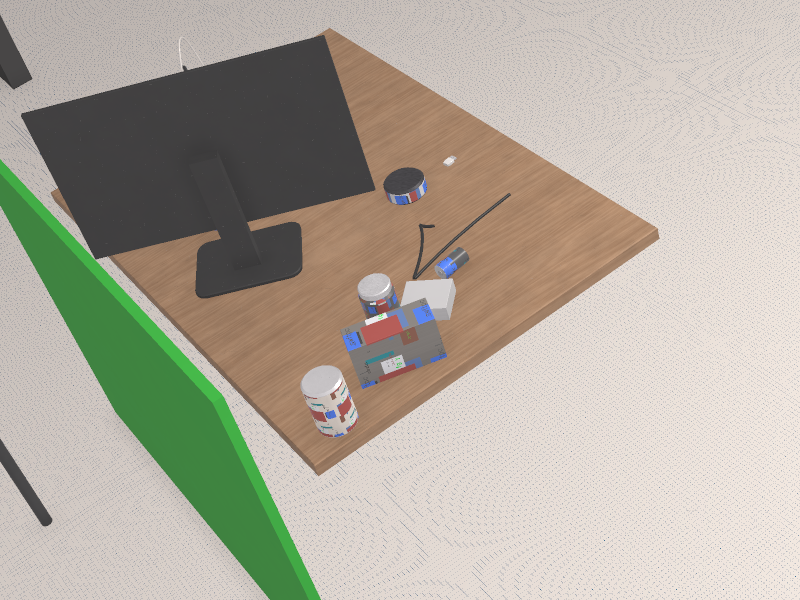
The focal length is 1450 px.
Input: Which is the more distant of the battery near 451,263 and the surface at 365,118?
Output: the surface at 365,118
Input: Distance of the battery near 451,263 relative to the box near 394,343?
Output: around 26 cm
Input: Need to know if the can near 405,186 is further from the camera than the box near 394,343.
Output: yes
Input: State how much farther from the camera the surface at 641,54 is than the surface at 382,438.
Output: around 87 cm
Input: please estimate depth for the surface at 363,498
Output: around 326 cm
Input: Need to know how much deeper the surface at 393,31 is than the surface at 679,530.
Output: around 171 cm
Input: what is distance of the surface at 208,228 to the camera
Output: around 284 cm
